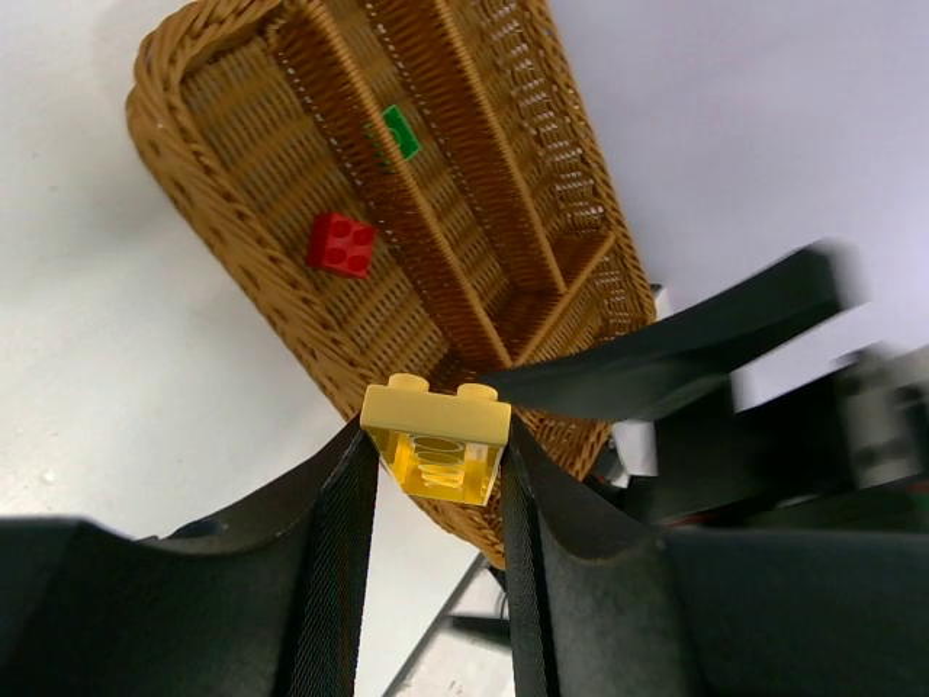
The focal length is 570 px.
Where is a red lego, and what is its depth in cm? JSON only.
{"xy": [343, 240], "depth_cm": 33.0}
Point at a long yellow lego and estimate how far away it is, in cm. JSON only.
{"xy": [440, 443], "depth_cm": 12.8}
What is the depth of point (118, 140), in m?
0.27
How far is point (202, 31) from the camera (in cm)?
24.0
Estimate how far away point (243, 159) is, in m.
0.30
